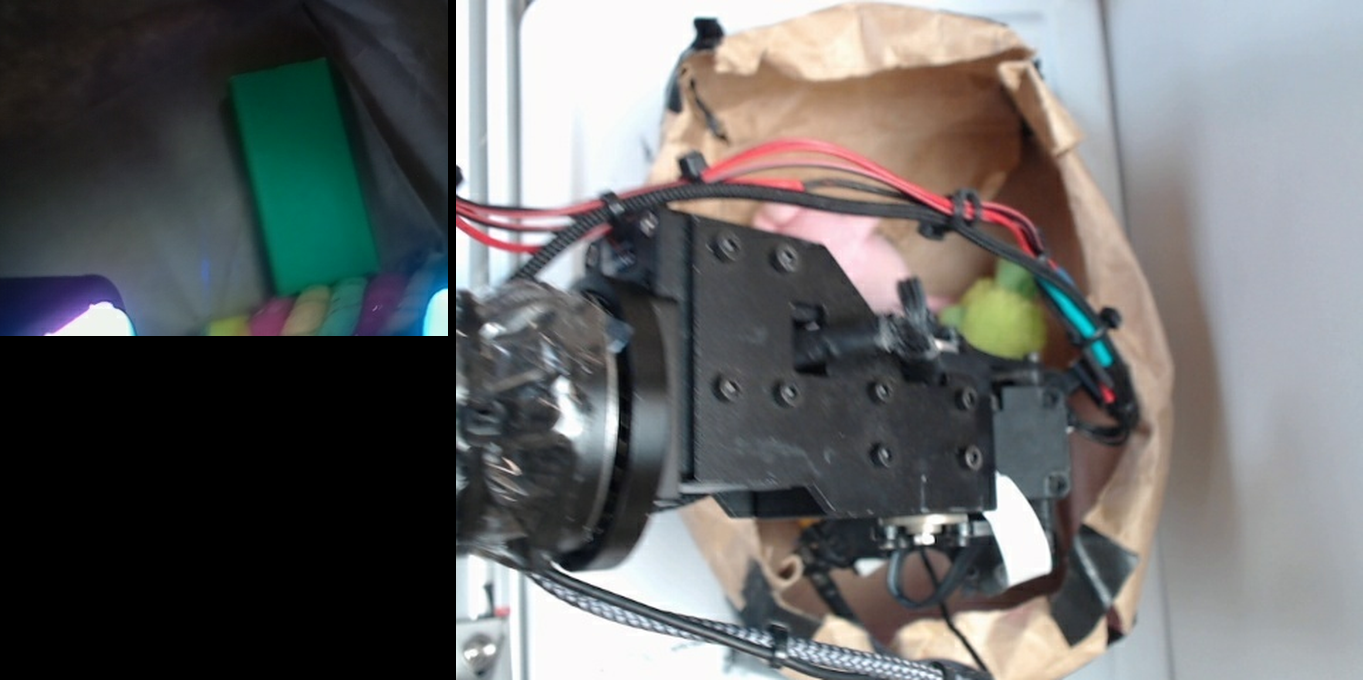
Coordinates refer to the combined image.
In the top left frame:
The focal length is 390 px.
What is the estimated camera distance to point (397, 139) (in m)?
0.116

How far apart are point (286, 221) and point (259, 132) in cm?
2.6

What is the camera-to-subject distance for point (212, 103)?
0.127 metres

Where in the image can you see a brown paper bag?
(113, 52)

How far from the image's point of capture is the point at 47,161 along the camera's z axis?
119 millimetres

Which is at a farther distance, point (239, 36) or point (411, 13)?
point (239, 36)

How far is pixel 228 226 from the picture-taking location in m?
0.119

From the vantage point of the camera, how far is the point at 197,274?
0.115 meters

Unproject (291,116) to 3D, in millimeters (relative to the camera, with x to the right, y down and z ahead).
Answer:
(19, -15, 111)

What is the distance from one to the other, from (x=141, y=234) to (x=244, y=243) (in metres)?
0.031

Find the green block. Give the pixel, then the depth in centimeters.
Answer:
[303,176], 10.8 centimeters

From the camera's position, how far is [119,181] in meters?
0.119

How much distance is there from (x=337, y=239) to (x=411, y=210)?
2.7 cm

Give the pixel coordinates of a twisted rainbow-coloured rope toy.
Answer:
(301, 321)

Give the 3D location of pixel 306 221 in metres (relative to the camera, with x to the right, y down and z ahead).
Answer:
(0.022, 0.015, 0.105)

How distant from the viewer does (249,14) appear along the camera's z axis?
0.418 feet

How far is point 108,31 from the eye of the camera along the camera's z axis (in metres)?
0.111

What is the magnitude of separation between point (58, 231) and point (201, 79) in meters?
0.063
